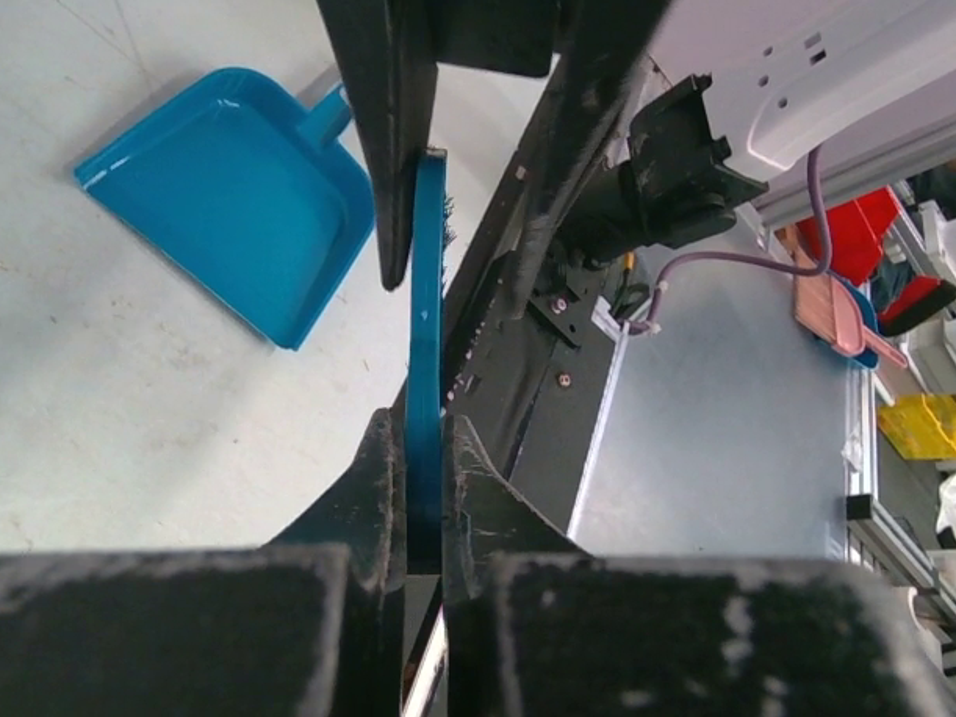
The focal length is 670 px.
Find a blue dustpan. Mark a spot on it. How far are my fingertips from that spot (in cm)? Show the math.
Where the fingertips would meet: at (433, 427), depth: about 14.9 cm
Blue dustpan: at (230, 179), depth: about 35.1 cm
Forward = object depth - fingertip depth = 35.1 - 14.9 = 20.2 cm
Right of the fingertips: about -10.8 cm
Down from the fingertips: about -10.6 cm
Total distance = sqrt(forward^2 + right^2 + down^2) = sqrt(20.2^2 + (-10.8)^2 + (-10.6)^2) = 25.2 cm
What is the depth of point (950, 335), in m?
2.629
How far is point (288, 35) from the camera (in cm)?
40.8
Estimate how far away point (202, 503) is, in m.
0.298
